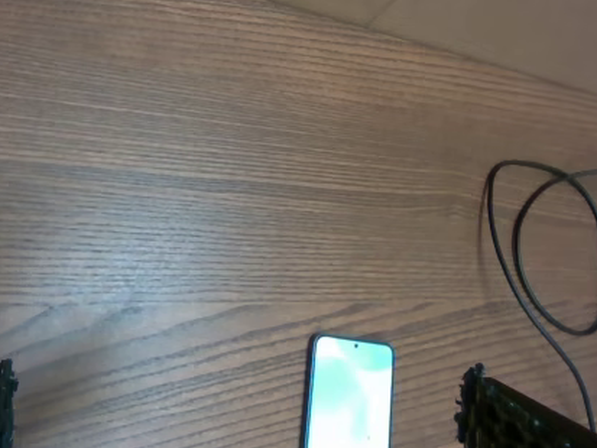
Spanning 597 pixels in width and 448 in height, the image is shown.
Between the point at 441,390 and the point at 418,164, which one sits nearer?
the point at 441,390

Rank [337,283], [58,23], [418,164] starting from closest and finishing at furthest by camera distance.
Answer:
[58,23], [337,283], [418,164]

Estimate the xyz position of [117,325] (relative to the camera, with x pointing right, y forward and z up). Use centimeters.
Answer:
(-11.6, 28.8, -6.5)

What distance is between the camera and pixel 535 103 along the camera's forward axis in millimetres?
570

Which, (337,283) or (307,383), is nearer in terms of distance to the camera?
(307,383)

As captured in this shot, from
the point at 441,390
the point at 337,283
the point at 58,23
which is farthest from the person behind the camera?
the point at 441,390

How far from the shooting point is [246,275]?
341 millimetres

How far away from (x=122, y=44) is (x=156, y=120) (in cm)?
6.1

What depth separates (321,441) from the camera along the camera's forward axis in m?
0.337

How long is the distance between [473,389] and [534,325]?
1.465 ft

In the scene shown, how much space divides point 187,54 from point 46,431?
0.276m

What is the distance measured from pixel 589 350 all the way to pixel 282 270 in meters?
0.371

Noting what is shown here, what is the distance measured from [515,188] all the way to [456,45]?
0.160 metres

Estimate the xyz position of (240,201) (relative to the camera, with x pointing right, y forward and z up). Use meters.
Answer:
(-0.044, 0.351, 0.017)

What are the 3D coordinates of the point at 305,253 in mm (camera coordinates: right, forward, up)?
(4, 371, -23)

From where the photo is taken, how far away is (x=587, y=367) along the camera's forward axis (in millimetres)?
520

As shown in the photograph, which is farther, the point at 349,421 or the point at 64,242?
the point at 349,421

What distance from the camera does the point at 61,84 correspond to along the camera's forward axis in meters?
0.299

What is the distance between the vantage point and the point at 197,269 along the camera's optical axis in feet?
1.058

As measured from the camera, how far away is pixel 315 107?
40.6 centimetres

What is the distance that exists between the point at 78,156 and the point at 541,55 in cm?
49.1

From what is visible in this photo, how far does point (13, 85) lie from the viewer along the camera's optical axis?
11.15 inches

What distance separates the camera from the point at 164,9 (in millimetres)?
350
